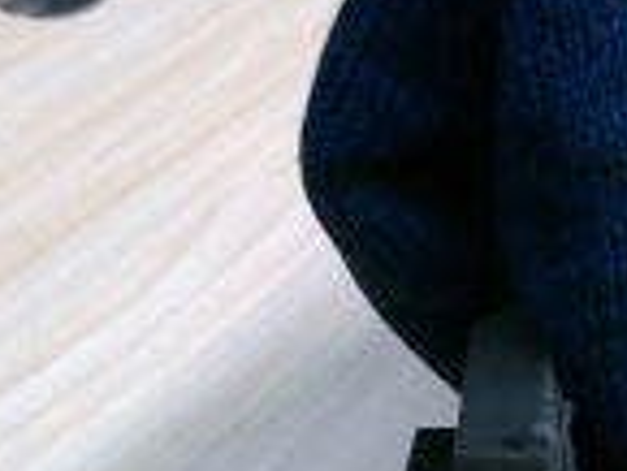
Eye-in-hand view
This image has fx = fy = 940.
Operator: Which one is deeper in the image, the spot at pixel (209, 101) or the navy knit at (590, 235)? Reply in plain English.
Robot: The spot at pixel (209, 101), by depth.
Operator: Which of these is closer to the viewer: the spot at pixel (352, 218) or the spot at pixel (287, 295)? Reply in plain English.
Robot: The spot at pixel (352, 218).
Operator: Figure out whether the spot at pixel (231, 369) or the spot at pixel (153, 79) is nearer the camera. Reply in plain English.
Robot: It's the spot at pixel (231, 369).
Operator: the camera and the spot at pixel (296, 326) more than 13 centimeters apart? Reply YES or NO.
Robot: YES
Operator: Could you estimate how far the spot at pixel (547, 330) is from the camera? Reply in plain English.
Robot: The depth is 9.0 centimeters.
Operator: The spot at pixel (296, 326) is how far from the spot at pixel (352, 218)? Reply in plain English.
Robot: It comes to 20.6 centimeters.
